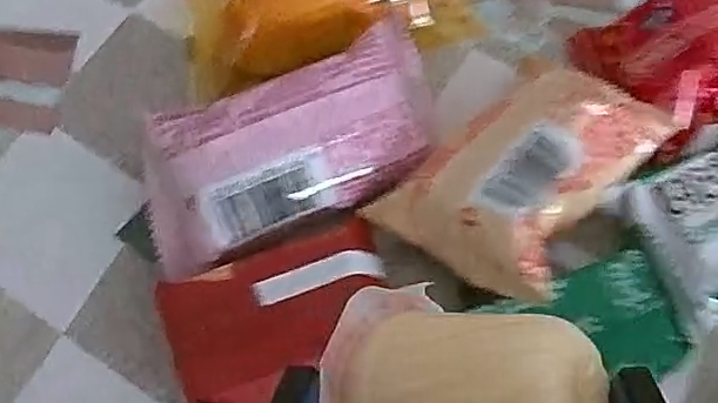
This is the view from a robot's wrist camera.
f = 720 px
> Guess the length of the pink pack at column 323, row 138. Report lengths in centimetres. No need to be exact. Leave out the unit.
10
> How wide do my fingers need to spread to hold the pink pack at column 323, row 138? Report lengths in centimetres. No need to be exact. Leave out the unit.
4
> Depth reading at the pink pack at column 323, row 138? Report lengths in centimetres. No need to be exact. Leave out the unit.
22
